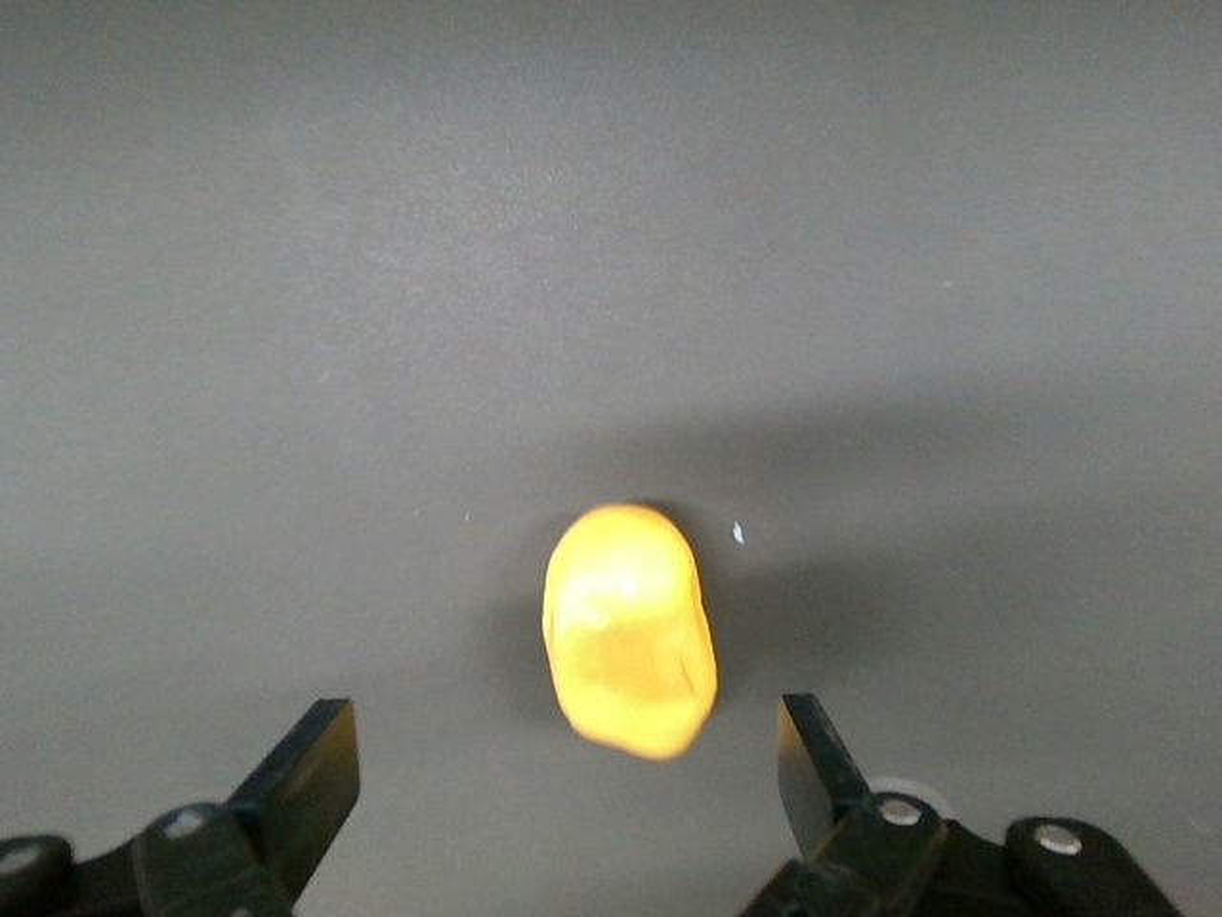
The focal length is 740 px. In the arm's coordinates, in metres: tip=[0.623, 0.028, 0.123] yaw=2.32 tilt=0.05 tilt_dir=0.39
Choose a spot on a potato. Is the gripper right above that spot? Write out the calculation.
Potato: pixel (627, 629)
Spot straight below the gripper: (591, 614)
Offset right in the image ≈ 0.012 m
Offset up in the image ≈ -0.005 m
Image right, in the arm's axes = (cos(yaw), sin(yaw)) = (cos(2.32), sin(2.32)) = (-0.681, 0.732)
Image up, in the arm's axes = (-sin(yaw), cos(yaw)) = (-0.732, -0.681)
Move = offset right × image right + offset up × image up = 0.012 × (-0.681, 0.732) + (-0.005) × (-0.732, -0.681) = (-0.005, 0.012) m
Target = tip + move = (0.623, 0.028) + (-0.005, 0.012) = (0.618, 0.040) m
Distance to move = √((-0.005)² + 0.012²) = 0.013 m
Lined up (within 0.02 m)? 0.013 < 0.02, so yes
